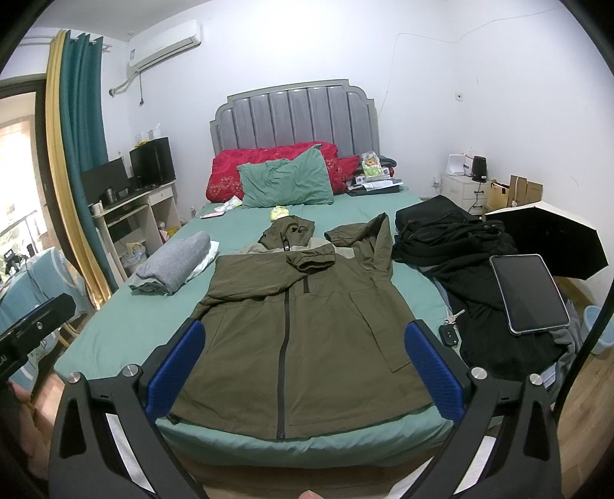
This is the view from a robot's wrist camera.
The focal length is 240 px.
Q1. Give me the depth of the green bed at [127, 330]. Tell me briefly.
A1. Around 0.55 meters.

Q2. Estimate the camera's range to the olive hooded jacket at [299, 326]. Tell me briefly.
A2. 0.49 meters.

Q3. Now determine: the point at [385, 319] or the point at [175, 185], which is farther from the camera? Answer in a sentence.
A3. The point at [175, 185] is further.

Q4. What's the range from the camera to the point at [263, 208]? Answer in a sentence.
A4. The point at [263, 208] sits about 1.43 meters away.

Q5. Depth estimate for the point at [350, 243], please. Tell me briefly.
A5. 0.79 meters.

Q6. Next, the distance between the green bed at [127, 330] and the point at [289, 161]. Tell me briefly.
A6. About 1.33 meters apart.

